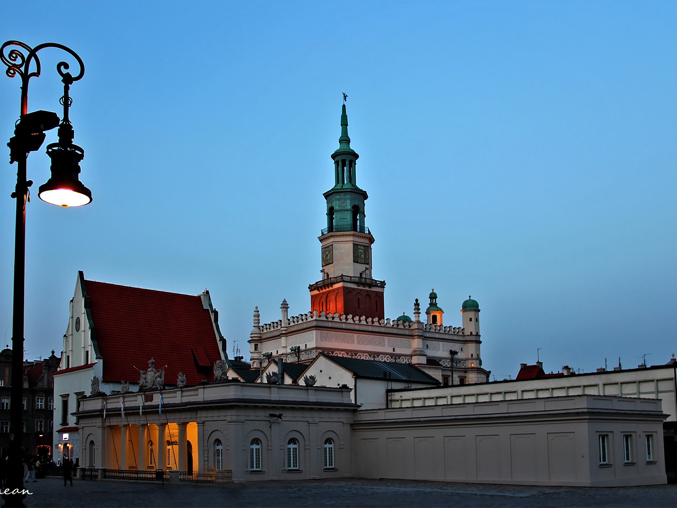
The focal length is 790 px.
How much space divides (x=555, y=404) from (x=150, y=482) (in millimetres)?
20104

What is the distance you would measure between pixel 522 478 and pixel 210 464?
15.7 m

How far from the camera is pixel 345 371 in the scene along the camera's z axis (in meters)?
51.5

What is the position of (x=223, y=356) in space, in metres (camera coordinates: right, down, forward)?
(-9.37, 8.34, 64.34)

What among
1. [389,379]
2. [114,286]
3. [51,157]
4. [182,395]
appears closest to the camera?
[51,157]

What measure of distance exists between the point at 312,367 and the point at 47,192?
46.4m

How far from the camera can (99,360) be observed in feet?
186

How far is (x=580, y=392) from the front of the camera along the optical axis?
45948 mm

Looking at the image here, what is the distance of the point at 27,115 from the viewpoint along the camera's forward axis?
1132cm

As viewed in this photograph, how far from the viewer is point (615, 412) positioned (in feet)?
119

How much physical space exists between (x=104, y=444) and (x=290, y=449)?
14.7m

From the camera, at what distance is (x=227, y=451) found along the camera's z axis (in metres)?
39.9

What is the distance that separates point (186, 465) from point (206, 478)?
3.34 m

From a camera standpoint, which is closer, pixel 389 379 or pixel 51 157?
pixel 51 157

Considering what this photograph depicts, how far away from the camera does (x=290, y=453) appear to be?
42.3 meters

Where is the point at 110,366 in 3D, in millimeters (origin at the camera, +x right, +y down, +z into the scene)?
(-16488, 8108, 57505)

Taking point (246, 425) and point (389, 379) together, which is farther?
point (389, 379)

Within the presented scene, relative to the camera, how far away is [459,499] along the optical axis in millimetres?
28047

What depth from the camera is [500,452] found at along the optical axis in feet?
125

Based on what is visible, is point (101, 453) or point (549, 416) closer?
point (549, 416)

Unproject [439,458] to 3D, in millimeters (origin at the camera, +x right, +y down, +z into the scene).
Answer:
(5276, 10670, 41237)

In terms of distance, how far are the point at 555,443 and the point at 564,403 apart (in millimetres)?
1866

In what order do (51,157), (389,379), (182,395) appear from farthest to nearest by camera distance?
(389,379)
(182,395)
(51,157)
